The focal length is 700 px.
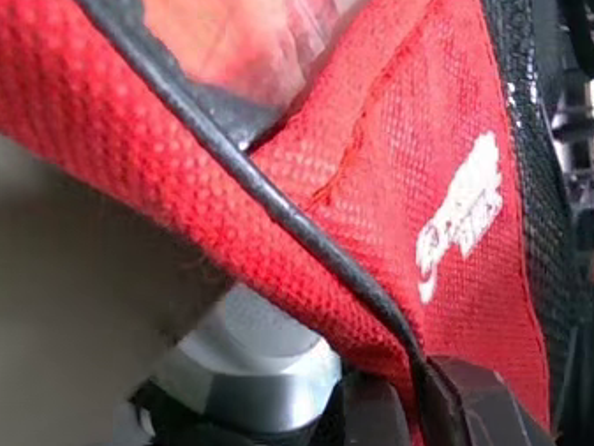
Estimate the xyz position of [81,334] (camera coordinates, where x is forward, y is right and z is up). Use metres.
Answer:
(0.089, -0.027, -0.014)

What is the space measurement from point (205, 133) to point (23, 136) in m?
0.020

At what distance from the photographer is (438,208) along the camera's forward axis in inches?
4.80

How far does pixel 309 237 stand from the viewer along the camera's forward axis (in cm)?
7.1

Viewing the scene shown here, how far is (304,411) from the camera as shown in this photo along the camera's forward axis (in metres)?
0.294

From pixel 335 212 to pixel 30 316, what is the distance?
0.128ft

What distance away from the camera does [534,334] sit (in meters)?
0.179

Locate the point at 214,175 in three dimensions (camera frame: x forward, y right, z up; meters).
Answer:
(0.064, -0.007, 0.004)

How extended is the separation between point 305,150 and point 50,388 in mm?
43

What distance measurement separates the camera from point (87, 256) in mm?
89

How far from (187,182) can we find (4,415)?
0.041 metres

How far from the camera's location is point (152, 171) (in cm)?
6.5

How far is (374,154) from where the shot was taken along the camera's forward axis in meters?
0.095

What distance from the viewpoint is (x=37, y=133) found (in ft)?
0.226

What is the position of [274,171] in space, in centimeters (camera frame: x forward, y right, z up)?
(7.1, -0.2, 0.5)

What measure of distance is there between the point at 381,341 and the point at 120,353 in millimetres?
34

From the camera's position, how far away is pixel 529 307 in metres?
0.174

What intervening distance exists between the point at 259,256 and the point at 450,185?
0.221 feet
